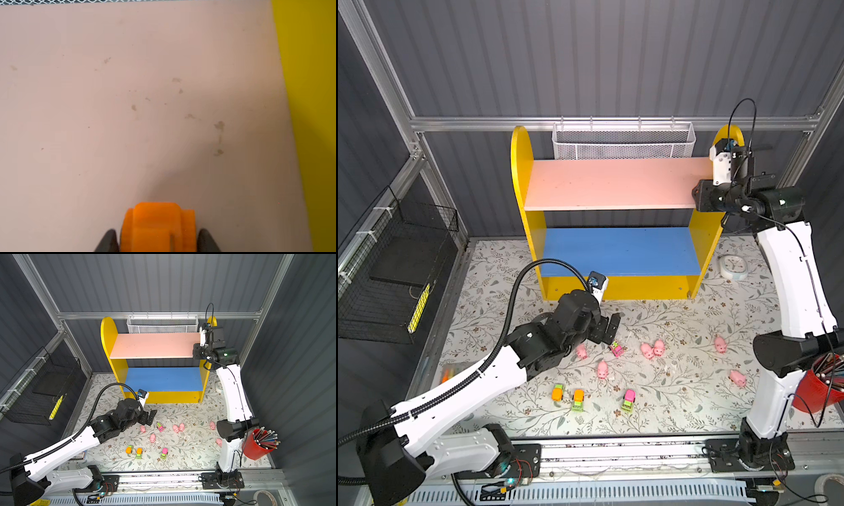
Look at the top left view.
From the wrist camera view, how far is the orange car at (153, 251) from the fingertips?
27 millimeters.
